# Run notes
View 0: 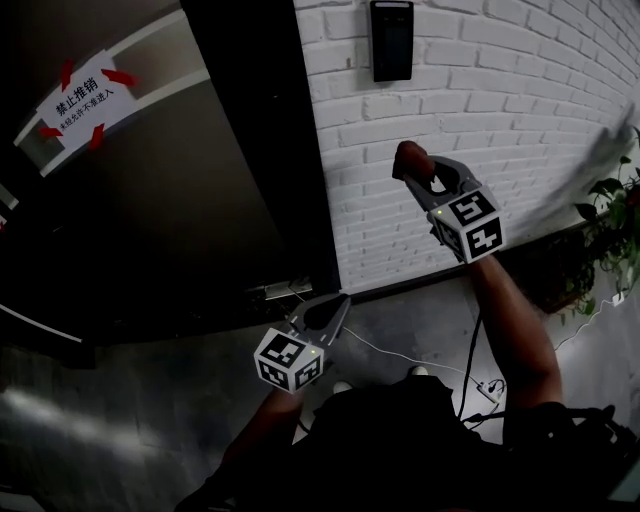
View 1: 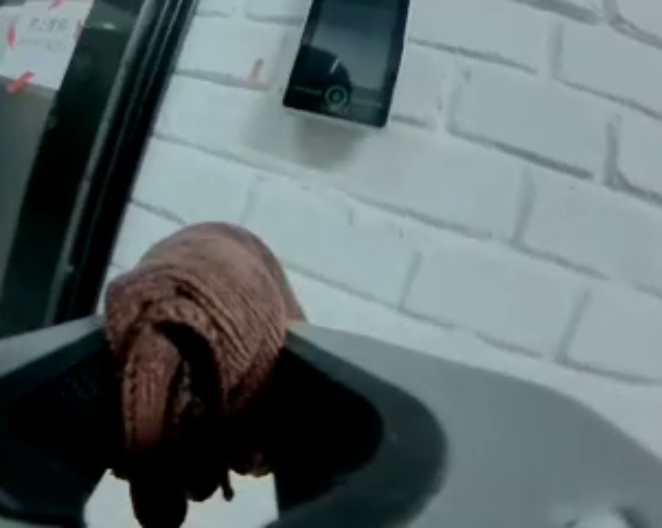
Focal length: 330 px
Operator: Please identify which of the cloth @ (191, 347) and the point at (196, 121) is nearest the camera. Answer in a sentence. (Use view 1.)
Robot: Between the cloth @ (191, 347) and the point at (196, 121), the one closer to the camera is the cloth @ (191, 347).
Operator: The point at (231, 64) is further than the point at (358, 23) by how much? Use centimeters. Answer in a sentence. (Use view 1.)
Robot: How much farther the point at (231, 64) is than the point at (358, 23) from the camera: 3.2 cm.
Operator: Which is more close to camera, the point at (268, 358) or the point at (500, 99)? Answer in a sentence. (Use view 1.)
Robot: Between the point at (268, 358) and the point at (500, 99), the lens is nearest to the point at (268, 358).
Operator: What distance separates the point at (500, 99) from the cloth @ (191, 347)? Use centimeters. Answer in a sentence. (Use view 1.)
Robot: Taking depth into account, the point at (500, 99) and the cloth @ (191, 347) are 25.5 cm apart.
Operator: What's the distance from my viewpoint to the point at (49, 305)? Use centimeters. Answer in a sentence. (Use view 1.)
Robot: From the lens, the point at (49, 305) is about 23.5 cm away.
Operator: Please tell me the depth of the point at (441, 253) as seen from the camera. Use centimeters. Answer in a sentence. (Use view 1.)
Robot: The point at (441, 253) appears at a camera distance of 24.7 cm.
